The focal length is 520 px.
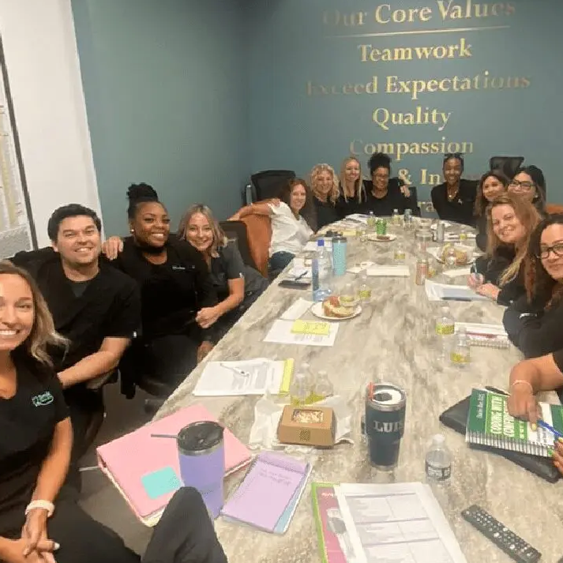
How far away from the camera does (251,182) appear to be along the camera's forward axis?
529 cm

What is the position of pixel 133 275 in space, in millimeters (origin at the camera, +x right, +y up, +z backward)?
(-731, 35, -2614)

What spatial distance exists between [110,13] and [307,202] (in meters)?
2.01

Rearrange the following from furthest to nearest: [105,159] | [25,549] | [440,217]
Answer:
[440,217] > [105,159] > [25,549]

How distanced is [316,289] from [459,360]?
849 mm

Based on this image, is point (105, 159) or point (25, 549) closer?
point (25, 549)

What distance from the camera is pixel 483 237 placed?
3280mm

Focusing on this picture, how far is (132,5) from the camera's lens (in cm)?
330

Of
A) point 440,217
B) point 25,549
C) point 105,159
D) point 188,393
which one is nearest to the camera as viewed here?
point 25,549

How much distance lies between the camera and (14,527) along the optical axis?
4.66 feet

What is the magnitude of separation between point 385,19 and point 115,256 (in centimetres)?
397

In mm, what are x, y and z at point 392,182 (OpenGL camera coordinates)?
(1069, 957, -4910)

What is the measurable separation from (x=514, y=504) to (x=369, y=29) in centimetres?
505

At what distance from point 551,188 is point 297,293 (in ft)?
12.8

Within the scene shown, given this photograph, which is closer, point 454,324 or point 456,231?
point 454,324

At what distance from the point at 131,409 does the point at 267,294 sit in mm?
1109

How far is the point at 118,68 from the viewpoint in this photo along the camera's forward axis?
10.5 ft

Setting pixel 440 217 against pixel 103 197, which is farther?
pixel 440 217

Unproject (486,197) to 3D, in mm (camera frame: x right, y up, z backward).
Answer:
(1555, 639, -3866)

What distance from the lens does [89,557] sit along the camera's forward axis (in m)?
1.39

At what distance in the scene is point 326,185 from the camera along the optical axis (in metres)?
4.62

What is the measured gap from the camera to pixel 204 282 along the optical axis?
281 centimetres

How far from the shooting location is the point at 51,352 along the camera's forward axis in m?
2.10
